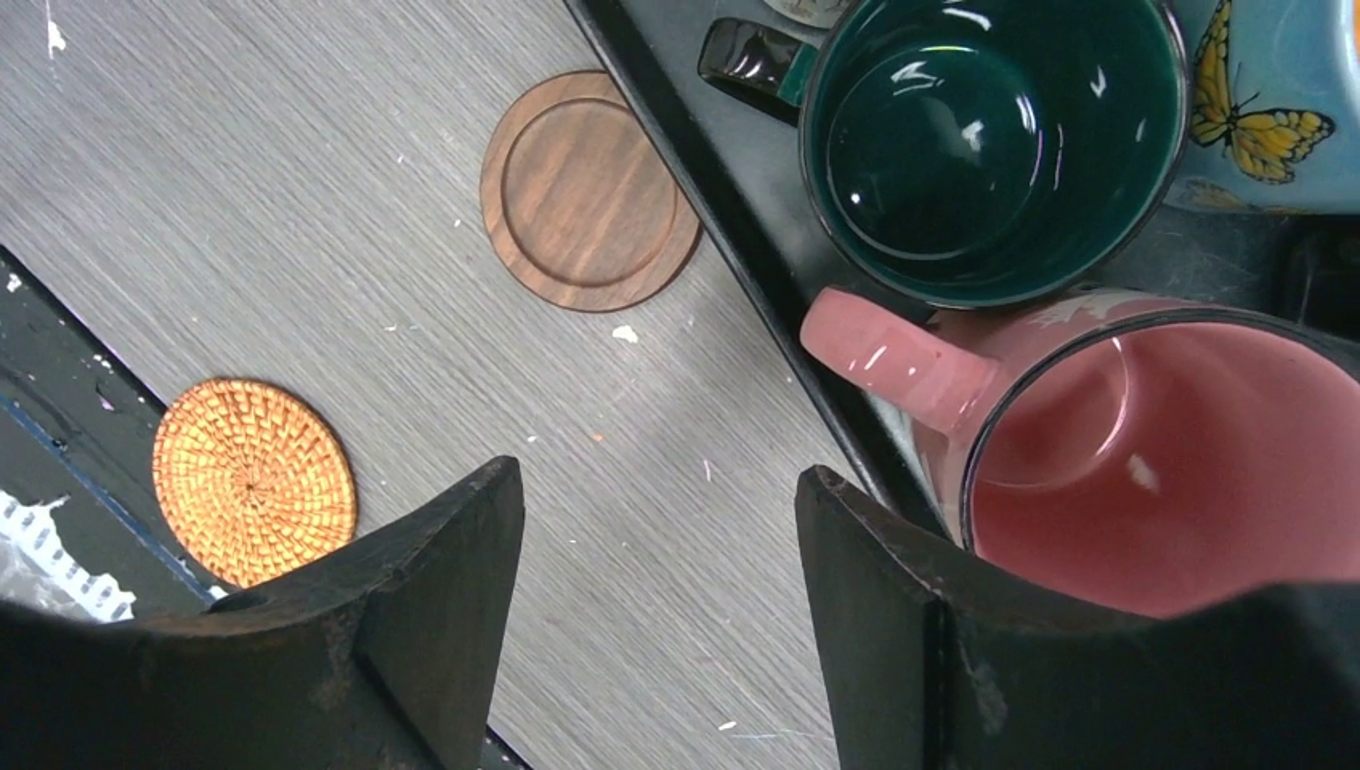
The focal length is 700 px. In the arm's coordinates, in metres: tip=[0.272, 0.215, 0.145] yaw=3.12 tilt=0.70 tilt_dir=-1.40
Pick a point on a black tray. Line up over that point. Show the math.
Black tray: pixel (754, 241)
Where the gripper would land: (717, 376)
Offset right in the image ≈ 0.015 m
Offset up in the image ≈ 0.053 m
Image right, in the arm's axes = (cos(yaw), sin(yaw)) = (cos(3.12), sin(3.12)) = (-1.000, 0.022)
Image up, in the arm's axes = (-sin(yaw), cos(yaw)) = (-0.022, -1.000)
Move = offset right × image right + offset up × image up = 0.015 × (-1.000, 0.022) + 0.053 × (-0.022, -1.000) = (-0.016, -0.053) m
Goal = tip + move = (0.272, 0.215) + (-0.016, -0.053) = (0.256, 0.162) m
Length of the move = √((-0.016)² + (-0.053)²) = 0.055 m
Lined up before the move (within 0.02 m)? 0.055 ≥ 0.02, so no
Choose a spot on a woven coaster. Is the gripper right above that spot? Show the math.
Woven coaster: pixel (254, 478)
Where the gripper would land: (717, 376)
Offset right in the image ≈ -0.220 m
Offset up in the image ≈ -0.054 m
Image right, in the arm's axes = (cos(yaw), sin(yaw)) = (cos(3.12), sin(3.12)) = (-1.000, 0.022)
Image up, in the arm's axes = (-sin(yaw), cos(yaw)) = (-0.022, -1.000)
Move = offset right × image right + offset up × image up = -0.220 × (-1.000, 0.022) + (-0.054) × (-0.022, -1.000) = (0.221, 0.049) m
Goal = tip + move = (0.272, 0.215) + (0.221, 0.049) = (0.493, 0.264) m
Length of the move = √(0.221² + 0.049²) = 0.226 m
Lined up (within 0.02 m)? 0.226 ≥ 0.02, so no
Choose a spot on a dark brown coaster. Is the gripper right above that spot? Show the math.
Dark brown coaster: pixel (587, 190)
Where the gripper would land: (717, 376)
Offset right in the image ≈ -0.050 m
Offset up in the image ≈ 0.073 m
Image right, in the arm's axes = (cos(yaw), sin(yaw)) = (cos(3.12), sin(3.12)) = (-1.000, 0.022)
Image up, in the arm's axes = (-sin(yaw), cos(yaw)) = (-0.022, -1.000)
Move = offset right × image right + offset up × image up = -0.050 × (-1.000, 0.022) + 0.073 × (-0.022, -1.000) = (0.048, -0.074) m
Goal = tip + move = (0.272, 0.215) + (0.048, -0.074) = (0.320, 0.141) m
Length of the move = √(0.048² + (-0.074)²) = 0.088 m
Lined up (within 0.02 m)? 0.088 ≥ 0.02, so no
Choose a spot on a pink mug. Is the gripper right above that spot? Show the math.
Pink mug: pixel (1155, 466)
Where the gripper would land: (717, 376)
Offset right in the image ≈ 0.148 m
Offset up in the image ≈ -0.021 m
Image right, in the arm's axes = (cos(yaw), sin(yaw)) = (cos(3.12), sin(3.12)) = (-1.000, 0.022)
Image up, in the arm's axes = (-sin(yaw), cos(yaw)) = (-0.022, -1.000)
Move = offset right × image right + offset up × image up = 0.148 × (-1.000, 0.022) + (-0.021) × (-0.022, -1.000) = (-0.148, 0.024) m
Goal = tip + move = (0.272, 0.215) + (-0.148, 0.024) = (0.124, 0.239) m
Length of the move = √((-0.148)² + 0.024²) = 0.150 m
Lined up (within 0.02 m)? 0.150 ≥ 0.02, so no
